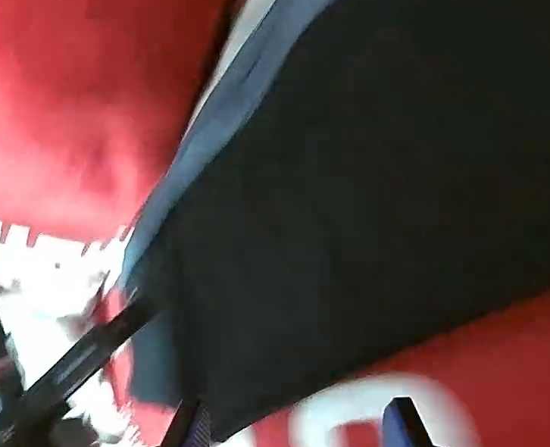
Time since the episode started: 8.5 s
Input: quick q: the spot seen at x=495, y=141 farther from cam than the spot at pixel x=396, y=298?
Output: nope
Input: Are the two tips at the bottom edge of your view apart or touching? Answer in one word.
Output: Apart
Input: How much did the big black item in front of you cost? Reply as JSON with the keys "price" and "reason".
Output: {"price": null, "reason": "I can't tell what it cost from a photo"}
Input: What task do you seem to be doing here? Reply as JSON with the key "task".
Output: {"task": "handling pieces of cloth, possibly sorting or picking up laundry"}
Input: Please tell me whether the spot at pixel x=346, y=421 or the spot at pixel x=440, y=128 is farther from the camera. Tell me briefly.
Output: Farther: the spot at pixel x=346, y=421
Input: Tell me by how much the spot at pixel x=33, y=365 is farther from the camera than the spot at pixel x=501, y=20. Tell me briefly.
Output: Just about 69.6 cm.
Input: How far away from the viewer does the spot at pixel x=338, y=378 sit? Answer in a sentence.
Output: It's about 22.6 cm away.
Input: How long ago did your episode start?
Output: 8.5 seconds ago
